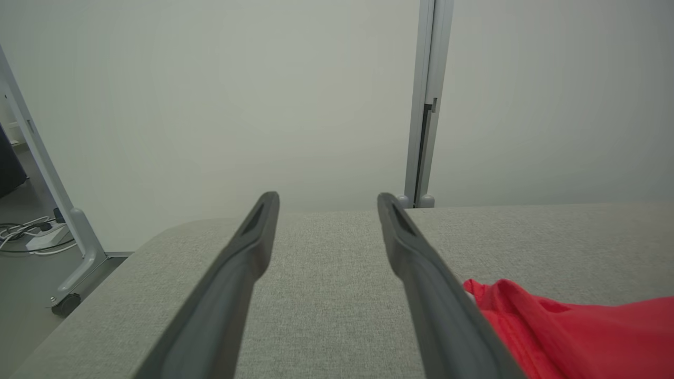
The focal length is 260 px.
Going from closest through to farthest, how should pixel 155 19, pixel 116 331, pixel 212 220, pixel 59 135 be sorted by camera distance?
1. pixel 116 331
2. pixel 212 220
3. pixel 155 19
4. pixel 59 135

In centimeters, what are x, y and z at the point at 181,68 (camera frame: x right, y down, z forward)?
(-36.9, -26.2, 60.0)

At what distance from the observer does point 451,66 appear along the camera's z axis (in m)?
0.58

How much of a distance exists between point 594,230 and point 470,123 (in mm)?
359

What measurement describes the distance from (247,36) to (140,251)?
0.48m

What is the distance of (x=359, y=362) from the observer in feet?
0.68

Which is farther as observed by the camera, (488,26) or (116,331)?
(488,26)

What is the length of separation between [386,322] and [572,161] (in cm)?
75.0

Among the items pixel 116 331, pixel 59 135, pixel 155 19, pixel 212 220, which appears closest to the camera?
pixel 116 331

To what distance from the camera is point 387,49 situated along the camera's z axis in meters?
0.57

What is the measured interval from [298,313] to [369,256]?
0.12m

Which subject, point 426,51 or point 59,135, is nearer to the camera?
point 426,51

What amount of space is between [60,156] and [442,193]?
1114 millimetres

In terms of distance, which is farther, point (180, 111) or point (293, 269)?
point (180, 111)

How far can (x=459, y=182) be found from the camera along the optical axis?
709mm

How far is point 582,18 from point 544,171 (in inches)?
14.50

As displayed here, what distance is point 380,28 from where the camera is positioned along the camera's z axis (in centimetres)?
55.4

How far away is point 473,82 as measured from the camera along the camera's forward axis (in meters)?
0.60

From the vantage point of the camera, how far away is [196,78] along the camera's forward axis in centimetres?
61.0

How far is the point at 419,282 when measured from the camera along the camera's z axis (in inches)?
2.66

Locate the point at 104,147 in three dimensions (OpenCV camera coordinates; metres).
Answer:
(-0.650, -0.088, 0.693)

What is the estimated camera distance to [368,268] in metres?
0.30

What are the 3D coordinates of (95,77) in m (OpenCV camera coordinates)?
(-0.601, -0.253, 0.610)
